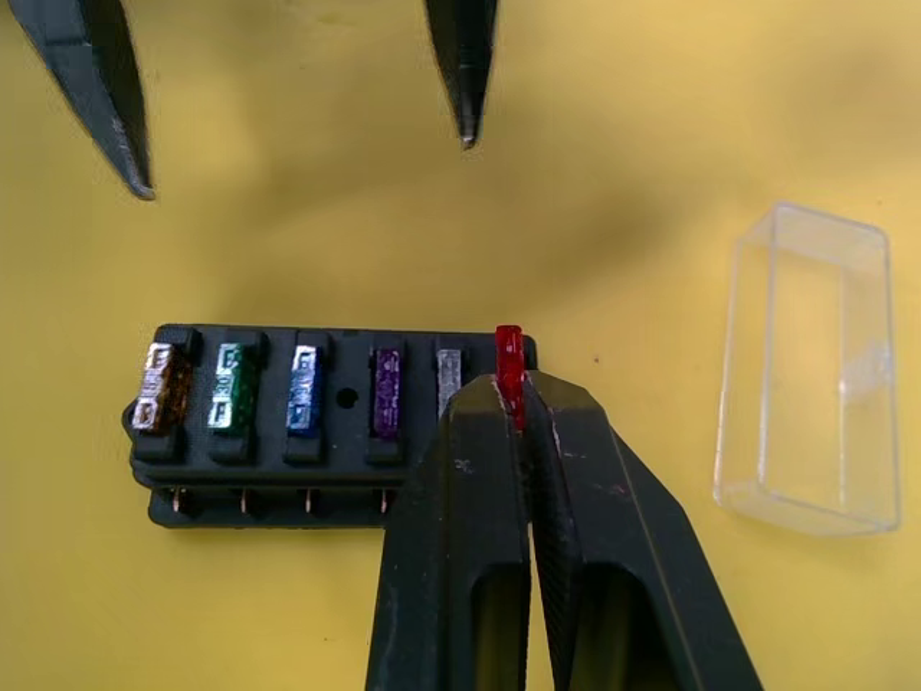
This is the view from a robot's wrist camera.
- What is the longest measurement of the green fuse located at column 235, row 373 in cm? Roughly is fine. Return JSON.
- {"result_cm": 2}
- Along the viewing direction, how far away is the black fuse box located at column 261, row 478 in cm? Roughly is fine. Return JSON.
- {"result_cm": 12}
- Find the depth of the red fuse located at column 510, row 344. [cm] Roughly is fine. Return JSON.
- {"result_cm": 10}
